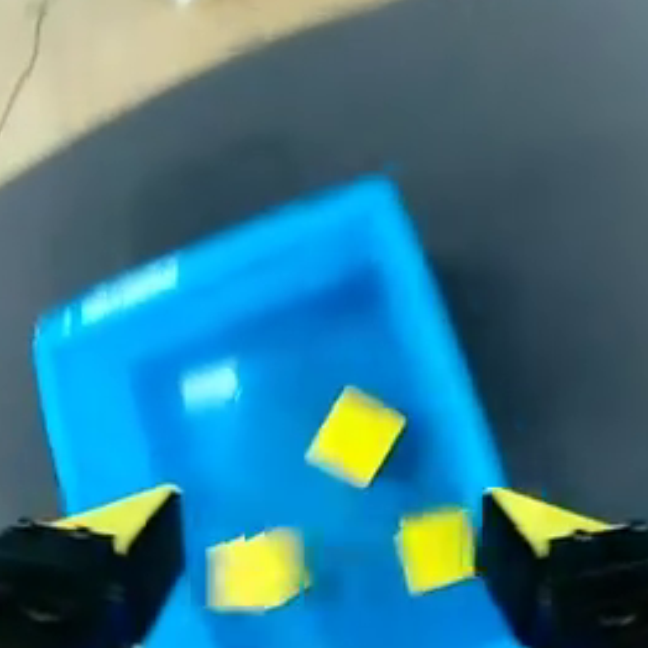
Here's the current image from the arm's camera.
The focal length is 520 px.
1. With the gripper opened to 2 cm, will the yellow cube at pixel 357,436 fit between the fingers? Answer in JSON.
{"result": false}
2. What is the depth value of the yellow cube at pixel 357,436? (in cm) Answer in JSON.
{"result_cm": 23.0}
